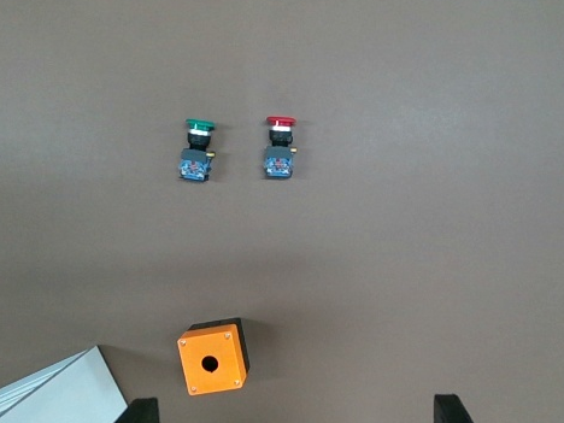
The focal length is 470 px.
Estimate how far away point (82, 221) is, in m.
0.645
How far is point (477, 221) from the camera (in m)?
0.638
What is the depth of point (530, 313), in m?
0.653
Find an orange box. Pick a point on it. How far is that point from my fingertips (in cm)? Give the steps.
Where the fingertips would meet: at (297, 404), depth ≈ 16.4 cm
Orange box: at (213, 353), depth ≈ 60.1 cm
Forward = object depth - fingertip depth = 60.1 - 16.4 = 43.7 cm
Right of the fingertips ≈ -13.7 cm
Down from the fingertips ≈ 9.4 cm
Straight-line distance = √(forward² + right² + down²) = √(43.7² + (-13.7)² + 9.4²) = 46.8 cm
